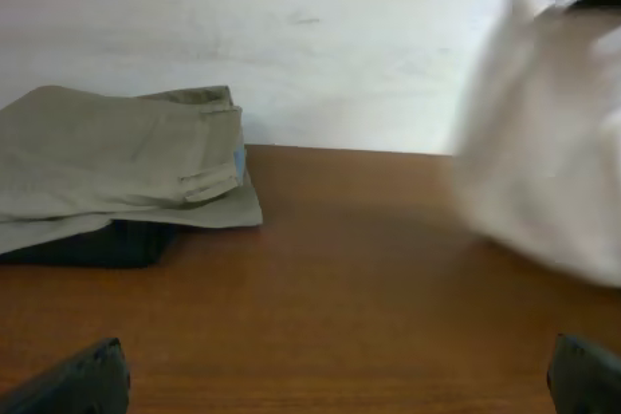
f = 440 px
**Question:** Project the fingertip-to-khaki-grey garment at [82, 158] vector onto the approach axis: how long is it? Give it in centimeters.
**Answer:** 32.5 centimeters

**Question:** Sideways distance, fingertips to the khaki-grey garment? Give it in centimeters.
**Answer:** left 25.2 centimeters

